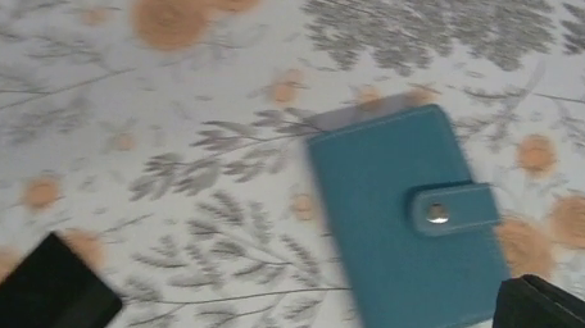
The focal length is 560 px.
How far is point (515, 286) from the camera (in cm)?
8.7
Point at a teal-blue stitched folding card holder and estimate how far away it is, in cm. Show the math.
Location: (411, 213)
Endpoints: (337, 247), (492, 198)
Size in the image = √((492 - 337)² + (247 - 198)²) = 163 px
Actual size ≈ 7.8 cm
Depth = focal length · actual size / size in the image = 560 · 7.8 / 163 = 26.8 cm
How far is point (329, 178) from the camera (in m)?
0.274
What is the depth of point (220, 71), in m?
0.306
